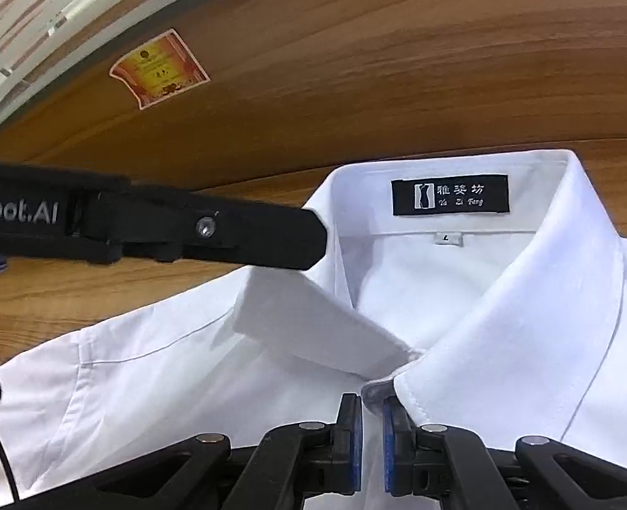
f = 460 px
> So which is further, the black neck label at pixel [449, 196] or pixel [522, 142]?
pixel [522, 142]
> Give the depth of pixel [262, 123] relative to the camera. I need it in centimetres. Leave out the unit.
27.1
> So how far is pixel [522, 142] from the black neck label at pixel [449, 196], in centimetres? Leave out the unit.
6.9
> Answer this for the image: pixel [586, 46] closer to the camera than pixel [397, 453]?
no
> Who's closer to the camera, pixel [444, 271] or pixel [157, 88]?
pixel [444, 271]
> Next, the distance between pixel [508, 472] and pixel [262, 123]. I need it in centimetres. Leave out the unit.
23.9
